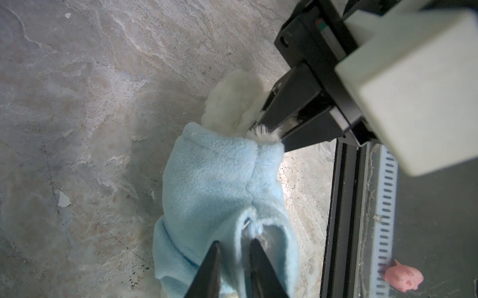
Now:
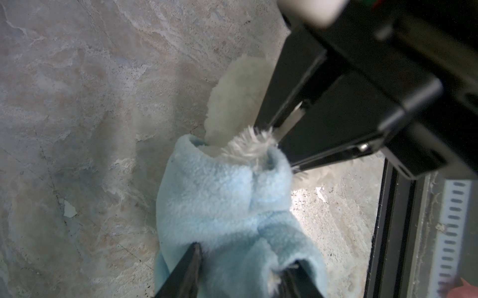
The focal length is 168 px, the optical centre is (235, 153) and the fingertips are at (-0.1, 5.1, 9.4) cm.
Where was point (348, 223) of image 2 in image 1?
[307, 214]
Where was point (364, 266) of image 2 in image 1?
[321, 251]
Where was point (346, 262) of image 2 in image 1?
[307, 248]
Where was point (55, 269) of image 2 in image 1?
[42, 257]
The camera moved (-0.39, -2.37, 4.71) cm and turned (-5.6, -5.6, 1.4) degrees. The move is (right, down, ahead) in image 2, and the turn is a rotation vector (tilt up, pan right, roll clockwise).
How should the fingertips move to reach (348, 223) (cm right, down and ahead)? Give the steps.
In image 1: (307, 214)
Lens distortion: small
With the camera's turn undone = (307, 214) rotated by (5.6, 5.6, -1.4) degrees = (326, 196)
Parallax in y = 196 - 223 = -27 px
Pixels from centre = 196 - 153 = 43 px
Depth = (focal length * move down - pixels from centre * move ahead) / parallax = (168 * (-2.37) - 43 * 4.71) / (-27) = (-398.16 - 202.53) / (-27) = -600.69 / (-27) = 22.2 cm
Right of the camera: about 15.0 cm
Down from the camera: about 8.7 cm
Offset = (right, down, depth) - fingertips = (15.0, 8.7, 22.2) - (-0.1, 5.1, 9.4) = (15.1, 3.6, 12.8) cm
Between the fingers? no
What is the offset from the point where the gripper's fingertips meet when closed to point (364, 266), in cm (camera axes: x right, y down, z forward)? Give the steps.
In image 1: (321, 251)
Lens distortion: small
With the camera's turn undone = (321, 251) rotated by (5.6, 5.6, -1.4) degrees = (340, 233)
Parallax in y = 233 - 266 = -33 px
Pixels from centre = 233 - 153 = 80 px
Depth = (focal length * move down - pixels from centre * move ahead) / parallax = (168 * (-2.37) - 80 * 4.71) / (-33) = (-398.16 - 376.8) / (-33) = -774.96 / (-33) = 23.5 cm
Right of the camera: about 18.1 cm
Down from the camera: about 14.8 cm
Offset = (right, down, depth) - fingertips = (18.1, 14.8, 23.5) - (-0.1, 5.1, 9.4) = (18.2, 9.7, 14.1) cm
Between the fingers? no
